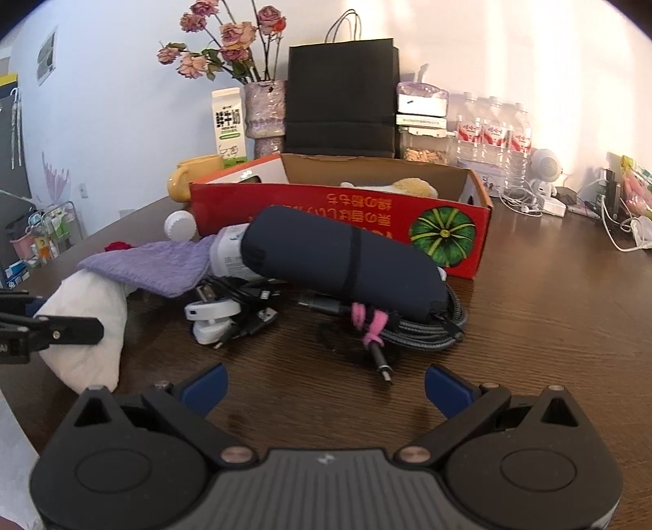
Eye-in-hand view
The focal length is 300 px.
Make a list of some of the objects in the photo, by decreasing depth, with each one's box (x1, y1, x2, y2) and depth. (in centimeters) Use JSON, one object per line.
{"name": "black paper bag", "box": [284, 39, 399, 157], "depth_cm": 56.4}
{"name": "clear water bottle", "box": [456, 92, 481, 162], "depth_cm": 55.6}
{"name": "white plastic bottle", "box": [481, 97, 508, 169], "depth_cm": 53.5}
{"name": "white plastic bottle", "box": [506, 103, 532, 186], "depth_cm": 52.2}
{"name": "yellow mug", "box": [167, 154, 224, 203], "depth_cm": 48.3}
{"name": "red cardboard box", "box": [190, 154, 492, 278], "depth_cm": 24.2}
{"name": "white charger", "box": [185, 298, 241, 345], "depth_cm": 19.4}
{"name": "black cylindrical pouch", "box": [241, 206, 448, 323], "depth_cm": 18.2}

